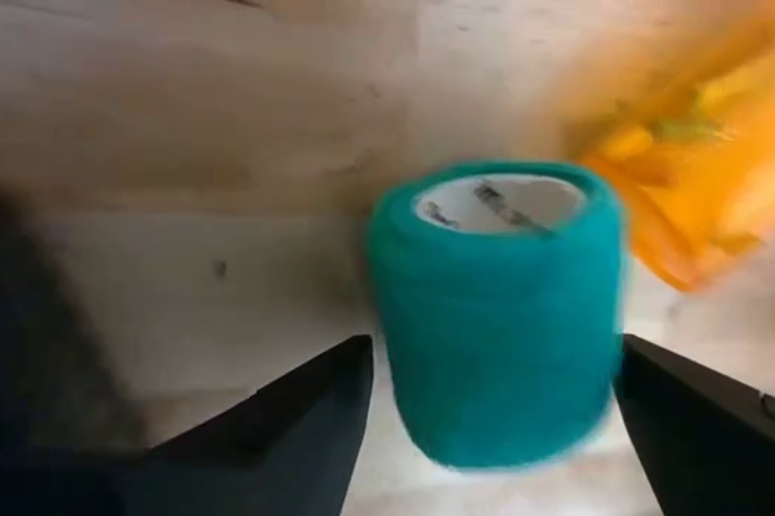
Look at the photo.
Planning a pinch grasp on the teal-green bandage roll: how wide is it? 43mm, roughly.
From this vantage point, how far off is the teal-green bandage roll? Maybe 73mm.
